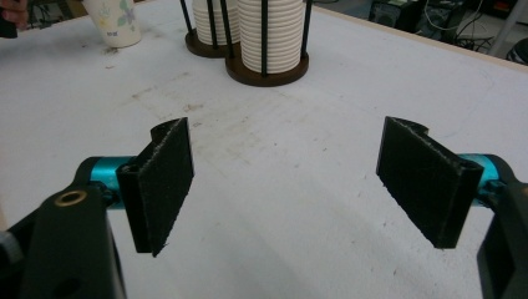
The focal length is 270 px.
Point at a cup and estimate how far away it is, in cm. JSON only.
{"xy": [115, 21], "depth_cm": 38.2}
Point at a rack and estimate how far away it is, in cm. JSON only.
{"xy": [267, 80], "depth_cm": 31.2}
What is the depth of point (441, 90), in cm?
30.6
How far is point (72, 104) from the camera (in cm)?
30.4
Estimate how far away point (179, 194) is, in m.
0.10
